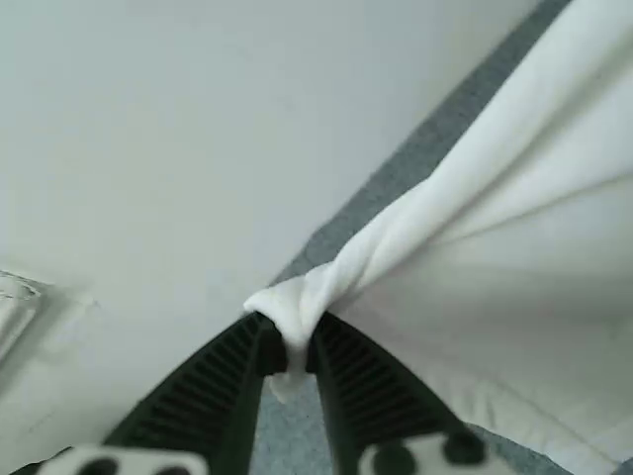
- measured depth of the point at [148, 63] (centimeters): 47
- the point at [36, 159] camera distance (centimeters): 50
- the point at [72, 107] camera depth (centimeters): 48
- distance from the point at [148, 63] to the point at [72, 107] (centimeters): 9
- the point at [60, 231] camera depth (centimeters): 55
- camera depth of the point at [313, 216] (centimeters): 61
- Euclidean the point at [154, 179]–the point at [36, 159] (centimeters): 13
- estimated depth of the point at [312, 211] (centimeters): 61
